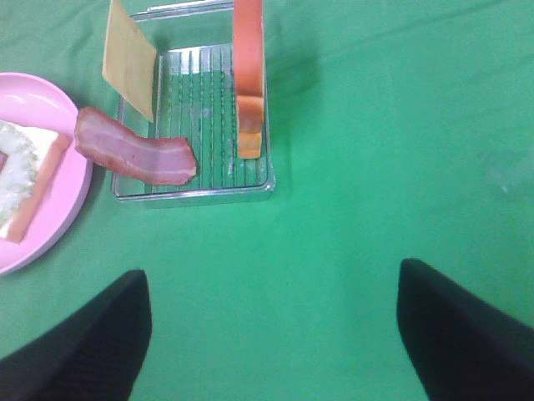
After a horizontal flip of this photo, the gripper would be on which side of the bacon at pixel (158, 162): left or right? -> left
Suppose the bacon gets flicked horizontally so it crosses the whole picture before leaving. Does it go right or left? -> right
